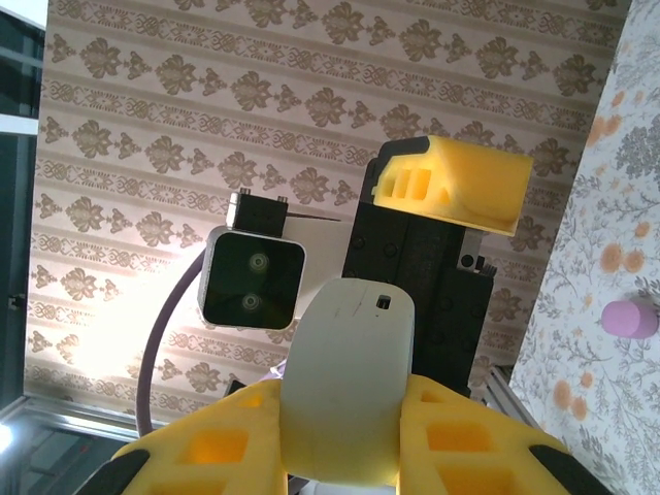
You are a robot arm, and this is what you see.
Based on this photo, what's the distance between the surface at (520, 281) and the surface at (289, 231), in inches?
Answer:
Around 27 in.
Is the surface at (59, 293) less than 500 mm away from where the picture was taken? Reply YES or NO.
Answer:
NO.
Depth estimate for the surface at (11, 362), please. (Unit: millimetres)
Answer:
Around 2848 mm.
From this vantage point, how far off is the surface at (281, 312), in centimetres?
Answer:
Around 18 cm.
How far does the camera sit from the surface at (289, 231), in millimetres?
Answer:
Around 189 mm.
